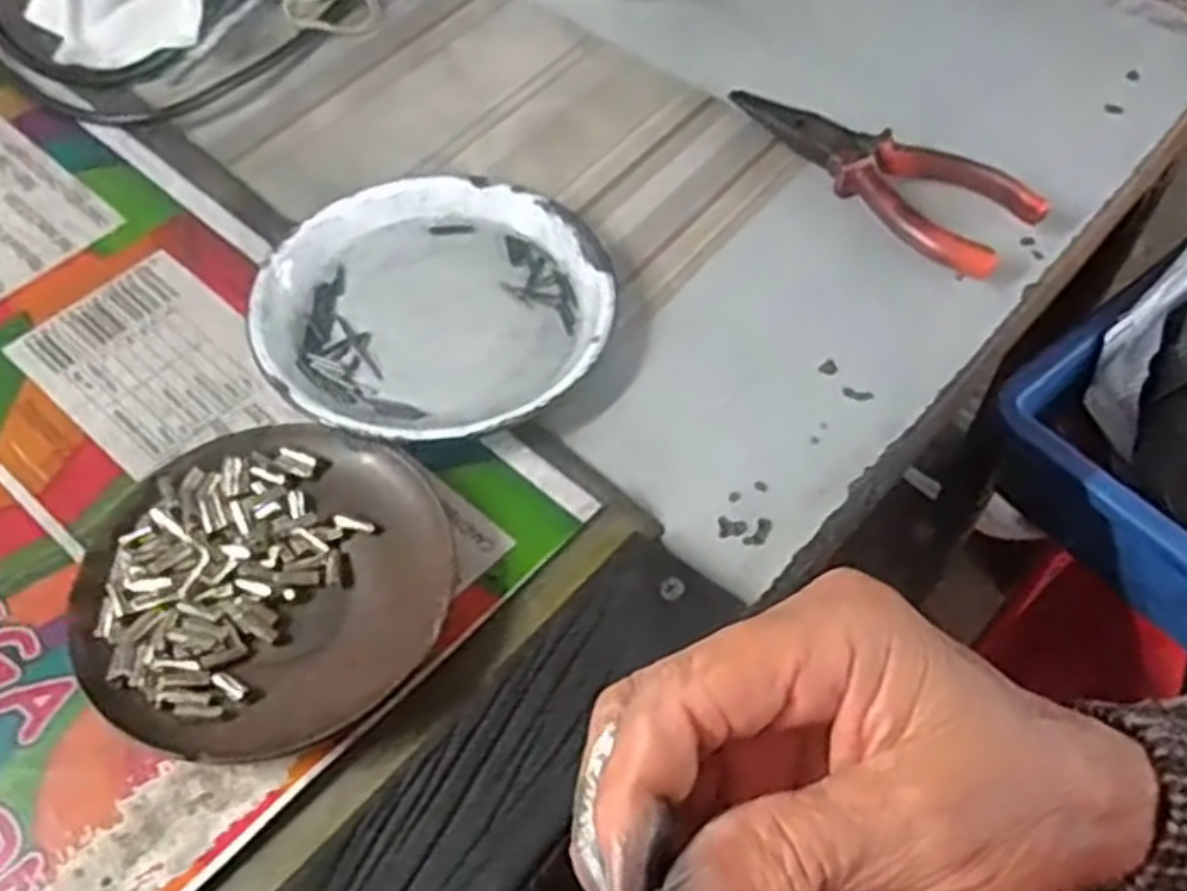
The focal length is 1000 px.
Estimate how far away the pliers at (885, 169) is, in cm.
43.7
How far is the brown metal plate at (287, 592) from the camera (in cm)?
32.3
